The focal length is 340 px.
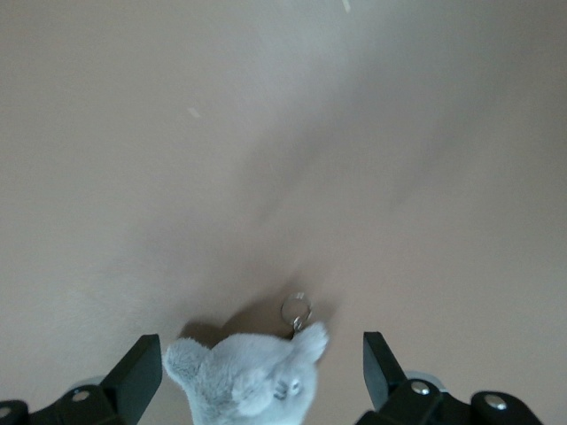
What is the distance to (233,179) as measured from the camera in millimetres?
249

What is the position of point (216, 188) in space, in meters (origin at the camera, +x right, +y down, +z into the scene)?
(-0.050, -0.019, 0.249)

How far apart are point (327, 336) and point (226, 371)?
9.7 centimetres

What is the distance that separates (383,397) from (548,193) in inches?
9.93

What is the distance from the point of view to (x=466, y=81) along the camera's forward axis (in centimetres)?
25.4

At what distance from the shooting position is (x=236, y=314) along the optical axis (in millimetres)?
266

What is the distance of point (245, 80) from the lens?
0.239m

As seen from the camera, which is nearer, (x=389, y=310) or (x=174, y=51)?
(x=174, y=51)

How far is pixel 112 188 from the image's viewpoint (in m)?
0.242

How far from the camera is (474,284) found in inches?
11.12

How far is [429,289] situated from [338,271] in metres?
0.078

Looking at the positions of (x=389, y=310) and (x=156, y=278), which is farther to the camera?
(x=389, y=310)

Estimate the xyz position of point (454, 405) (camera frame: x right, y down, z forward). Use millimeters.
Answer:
(51, 58, 103)

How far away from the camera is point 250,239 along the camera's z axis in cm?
25.8

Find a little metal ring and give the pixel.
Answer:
[298,311]

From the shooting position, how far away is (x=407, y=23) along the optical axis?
24.3 centimetres

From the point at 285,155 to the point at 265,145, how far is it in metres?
0.016

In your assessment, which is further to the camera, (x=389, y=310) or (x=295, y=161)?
(x=389, y=310)
